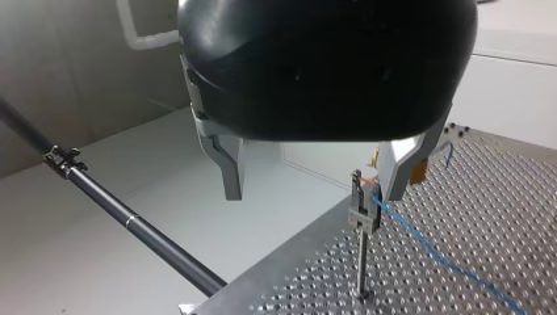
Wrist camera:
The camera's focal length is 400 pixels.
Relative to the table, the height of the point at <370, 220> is 12cm.
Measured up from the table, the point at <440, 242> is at 0cm.
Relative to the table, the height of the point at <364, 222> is 12cm.
